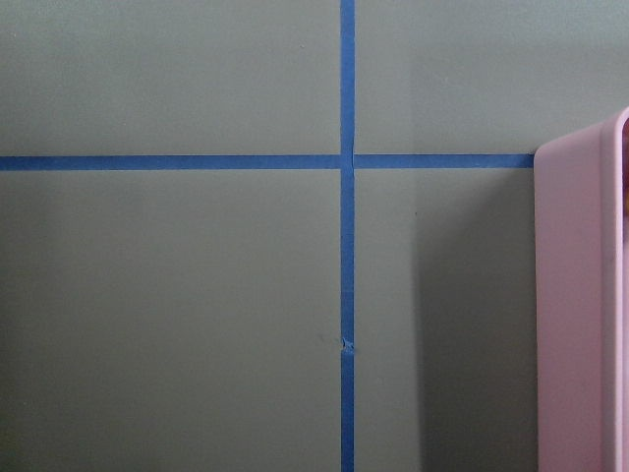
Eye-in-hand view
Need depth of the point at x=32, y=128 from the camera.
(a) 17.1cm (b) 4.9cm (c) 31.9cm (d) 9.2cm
c
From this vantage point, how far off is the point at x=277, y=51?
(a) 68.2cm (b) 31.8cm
b
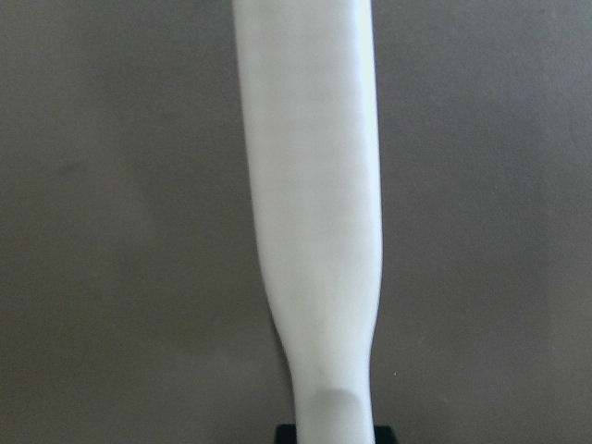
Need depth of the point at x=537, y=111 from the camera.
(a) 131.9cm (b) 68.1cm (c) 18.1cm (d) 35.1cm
c
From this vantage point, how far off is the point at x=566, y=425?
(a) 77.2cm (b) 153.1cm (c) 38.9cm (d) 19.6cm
d
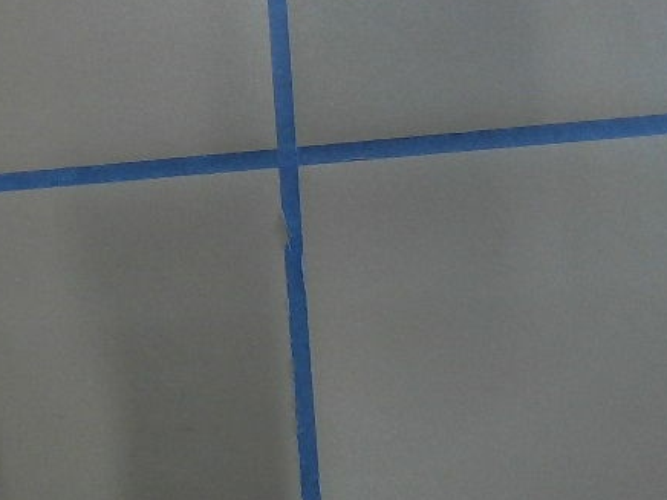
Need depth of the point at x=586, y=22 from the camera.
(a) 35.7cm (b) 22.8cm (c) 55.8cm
a
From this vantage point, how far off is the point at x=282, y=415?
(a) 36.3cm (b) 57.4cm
a
